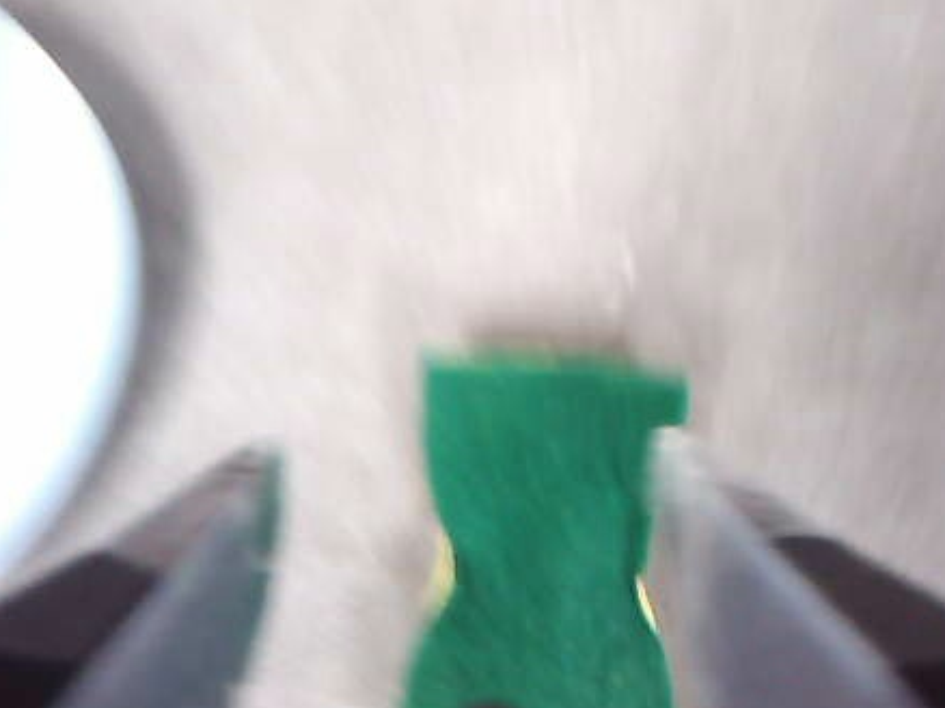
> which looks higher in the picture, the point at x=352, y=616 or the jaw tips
The jaw tips.
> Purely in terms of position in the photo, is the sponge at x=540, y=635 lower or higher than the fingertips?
Lower.
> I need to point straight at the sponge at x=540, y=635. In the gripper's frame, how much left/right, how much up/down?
Right 0.6 inches and down 3.4 inches.
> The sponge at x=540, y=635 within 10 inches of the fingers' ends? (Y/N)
Y.
